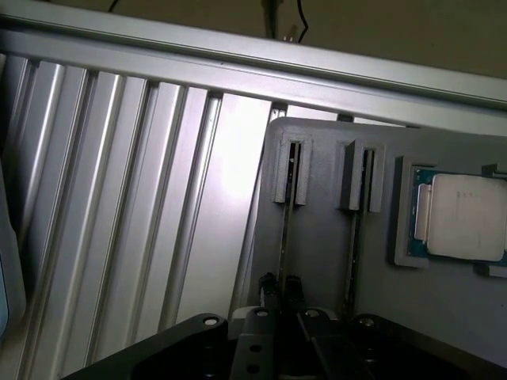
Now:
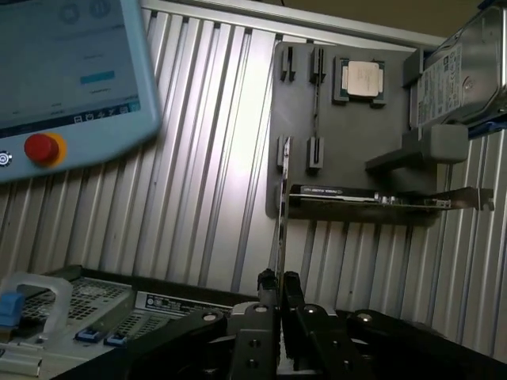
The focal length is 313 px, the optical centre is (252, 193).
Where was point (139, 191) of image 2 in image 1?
out of view
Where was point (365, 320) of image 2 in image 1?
on the gripper
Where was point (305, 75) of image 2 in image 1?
[329, 194]
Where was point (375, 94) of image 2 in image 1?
[497, 257]
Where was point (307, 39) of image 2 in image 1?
[340, 114]
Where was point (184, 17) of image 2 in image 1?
[89, 69]
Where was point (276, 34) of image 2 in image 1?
[274, 102]
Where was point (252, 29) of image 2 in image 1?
[223, 93]
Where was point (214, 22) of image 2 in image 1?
[147, 79]
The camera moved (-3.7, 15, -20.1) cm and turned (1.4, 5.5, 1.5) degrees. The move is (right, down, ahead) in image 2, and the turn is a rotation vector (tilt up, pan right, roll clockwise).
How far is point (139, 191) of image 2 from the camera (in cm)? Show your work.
Match in image 1: out of view, so can't triangulate
Depth by eye ≈ 36.9 cm
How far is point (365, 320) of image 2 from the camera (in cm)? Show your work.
Match in image 1: it moves with the camera, so can't triangulate
Depth by eye ≈ 10.1 cm
